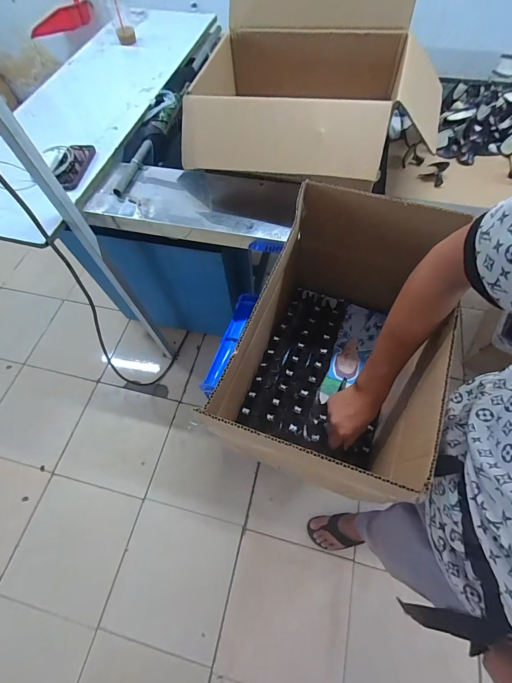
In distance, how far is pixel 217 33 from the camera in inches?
45.83

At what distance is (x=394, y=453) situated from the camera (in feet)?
1.530

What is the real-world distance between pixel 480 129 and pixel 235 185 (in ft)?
2.193

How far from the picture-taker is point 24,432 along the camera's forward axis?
1.328 meters

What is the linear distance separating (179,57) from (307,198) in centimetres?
106.3

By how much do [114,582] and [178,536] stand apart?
252 mm

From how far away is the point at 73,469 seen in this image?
4.077 feet

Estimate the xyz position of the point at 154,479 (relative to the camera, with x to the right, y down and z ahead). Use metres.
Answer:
(-0.384, 0.520, 1.172)

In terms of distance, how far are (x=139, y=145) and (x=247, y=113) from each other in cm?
37.2

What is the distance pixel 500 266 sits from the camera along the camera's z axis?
0.940ft

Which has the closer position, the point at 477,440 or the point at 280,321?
the point at 477,440

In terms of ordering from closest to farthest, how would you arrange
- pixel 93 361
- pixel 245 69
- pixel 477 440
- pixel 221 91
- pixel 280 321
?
pixel 477 440 < pixel 280 321 < pixel 245 69 < pixel 221 91 < pixel 93 361

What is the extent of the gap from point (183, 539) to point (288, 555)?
379 millimetres

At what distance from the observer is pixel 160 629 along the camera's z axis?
3.289ft

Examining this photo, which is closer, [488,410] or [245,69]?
[488,410]

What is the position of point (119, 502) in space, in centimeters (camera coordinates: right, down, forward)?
(-51.8, 61.3, 117.9)

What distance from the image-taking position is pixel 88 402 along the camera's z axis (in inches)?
54.30

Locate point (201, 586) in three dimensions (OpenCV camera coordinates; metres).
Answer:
(-0.185, 0.833, 1.056)

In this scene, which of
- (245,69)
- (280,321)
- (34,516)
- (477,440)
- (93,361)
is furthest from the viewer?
(93,361)

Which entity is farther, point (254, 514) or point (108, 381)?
point (108, 381)

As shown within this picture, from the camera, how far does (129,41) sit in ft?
3.703

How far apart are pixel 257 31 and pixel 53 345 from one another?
4.823 feet

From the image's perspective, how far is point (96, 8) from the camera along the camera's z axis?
1.887 meters
